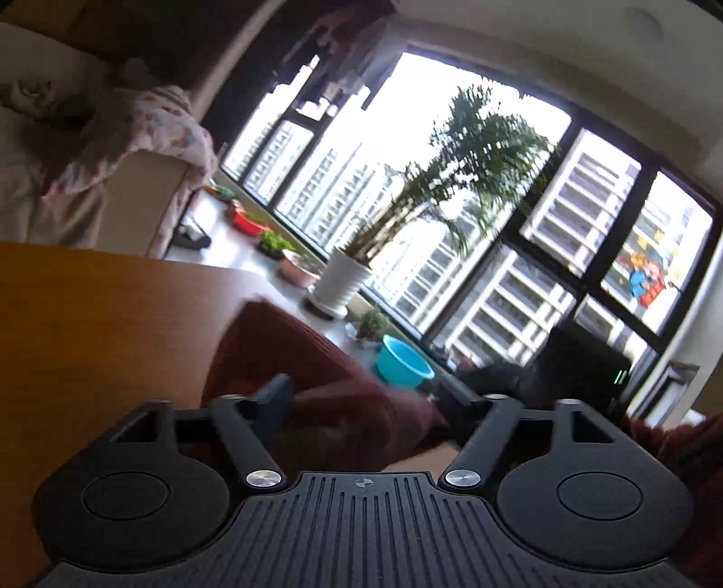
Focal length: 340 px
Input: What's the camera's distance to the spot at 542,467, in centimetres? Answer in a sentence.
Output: The spot at 542,467 has a depth from the camera of 5.9 centimetres.
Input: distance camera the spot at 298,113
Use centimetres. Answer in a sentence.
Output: Seen from the camera, the spot at 298,113 lies at a depth of 308.5 centimetres.
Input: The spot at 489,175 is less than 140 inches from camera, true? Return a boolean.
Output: True
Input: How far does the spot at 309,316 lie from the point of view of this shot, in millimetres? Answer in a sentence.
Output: The distance from the camera to the spot at 309,316 is 2043 millimetres.
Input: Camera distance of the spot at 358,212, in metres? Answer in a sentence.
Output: In camera coordinates, the spot at 358,212 has a depth of 2.684 metres.
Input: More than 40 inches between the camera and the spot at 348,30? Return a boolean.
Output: True
